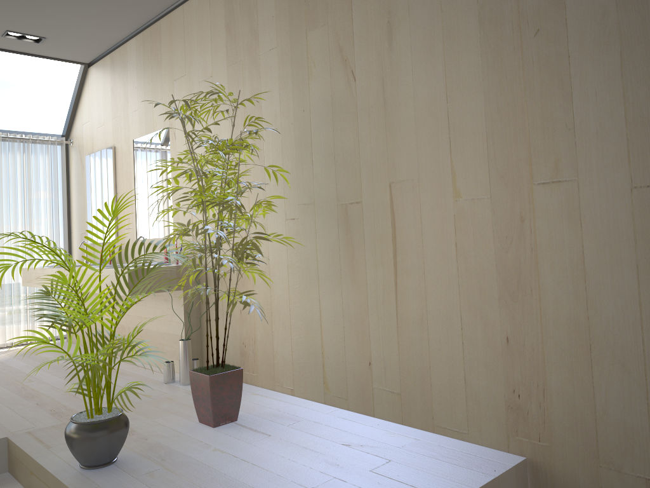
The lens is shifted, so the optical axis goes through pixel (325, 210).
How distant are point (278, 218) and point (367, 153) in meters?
0.80

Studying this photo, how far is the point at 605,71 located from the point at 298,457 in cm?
193

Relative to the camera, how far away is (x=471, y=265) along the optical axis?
7.95 ft

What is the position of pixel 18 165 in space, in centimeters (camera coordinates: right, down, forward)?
(-307, -45, 561)

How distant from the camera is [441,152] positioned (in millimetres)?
2533

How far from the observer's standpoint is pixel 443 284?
253 cm

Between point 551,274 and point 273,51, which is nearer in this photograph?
point 551,274

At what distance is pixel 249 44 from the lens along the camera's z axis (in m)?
3.61

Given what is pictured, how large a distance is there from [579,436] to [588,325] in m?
0.42

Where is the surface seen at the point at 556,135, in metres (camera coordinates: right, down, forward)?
(0.89, -0.29, 2.15)

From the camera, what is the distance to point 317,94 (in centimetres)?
313

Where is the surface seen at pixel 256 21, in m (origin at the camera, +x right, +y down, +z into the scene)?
(-0.44, -1.19, 3.55)

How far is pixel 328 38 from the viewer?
3.07m

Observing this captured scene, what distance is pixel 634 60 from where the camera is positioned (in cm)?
195

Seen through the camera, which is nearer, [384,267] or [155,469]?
[155,469]

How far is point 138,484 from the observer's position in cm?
217

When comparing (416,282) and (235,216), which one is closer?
(416,282)

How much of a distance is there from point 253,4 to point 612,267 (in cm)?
263

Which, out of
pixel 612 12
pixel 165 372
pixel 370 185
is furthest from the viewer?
pixel 165 372

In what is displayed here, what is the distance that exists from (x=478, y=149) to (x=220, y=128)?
202cm

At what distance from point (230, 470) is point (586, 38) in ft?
7.07

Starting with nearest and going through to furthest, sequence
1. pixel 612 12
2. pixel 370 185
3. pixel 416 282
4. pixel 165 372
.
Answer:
1. pixel 612 12
2. pixel 416 282
3. pixel 370 185
4. pixel 165 372

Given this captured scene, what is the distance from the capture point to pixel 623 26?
1.97 meters
